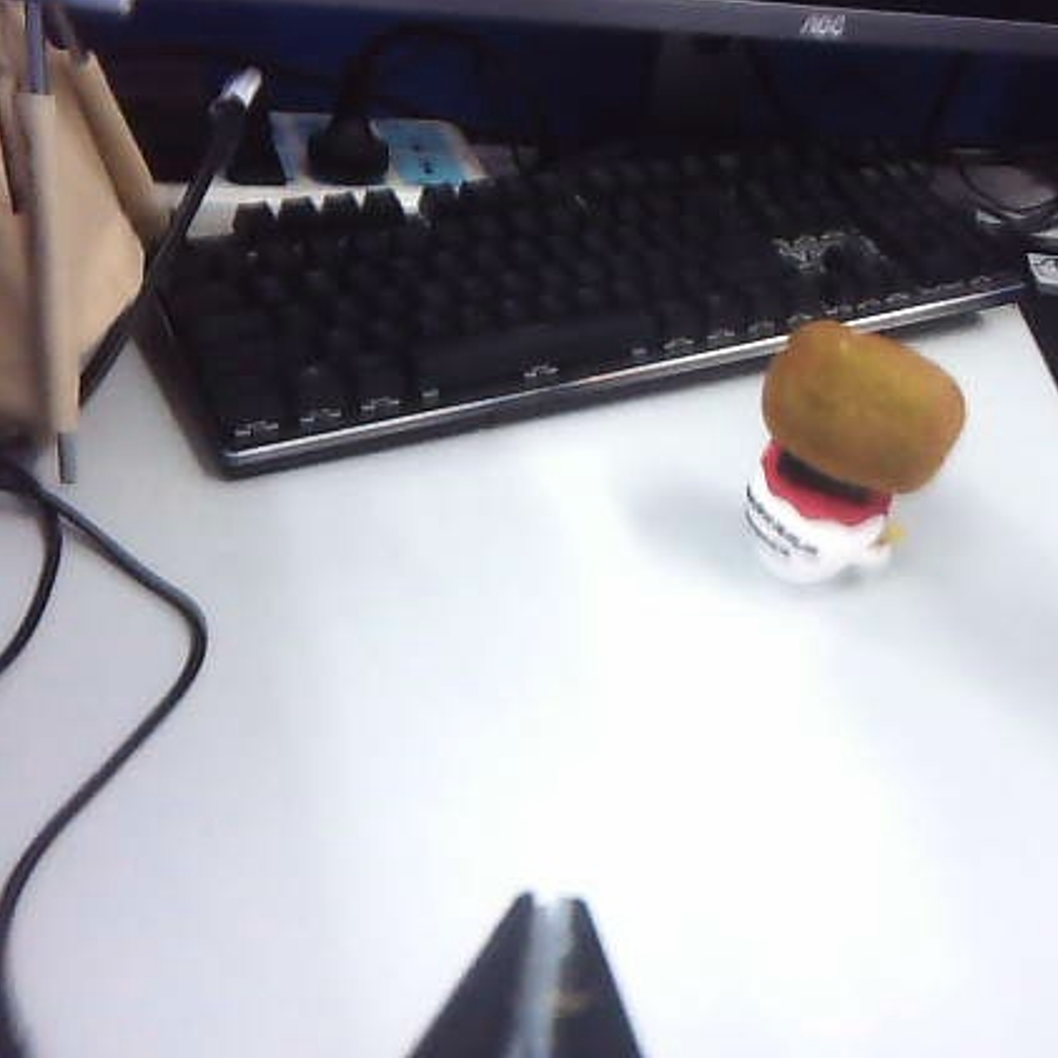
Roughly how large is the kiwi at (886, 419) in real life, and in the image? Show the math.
Physical size ≈ 6.8 cm
Edge pixels: (774, 363), (949, 451)
Size in the image = √((949 - 774)² + (451 - 363)²) = 196 px
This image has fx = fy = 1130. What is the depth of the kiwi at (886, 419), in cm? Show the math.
Distance = focal length × physical size / size in the image = 1130 × 6.8 / 196 = 39.2 cm
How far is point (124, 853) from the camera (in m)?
0.310
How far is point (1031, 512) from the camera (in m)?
0.515
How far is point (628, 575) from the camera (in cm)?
43.2
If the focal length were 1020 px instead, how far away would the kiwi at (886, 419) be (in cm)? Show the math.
Distance = focal length × physical size / size in the image = 1020 × 6.8 / 196 = 35.4 cm
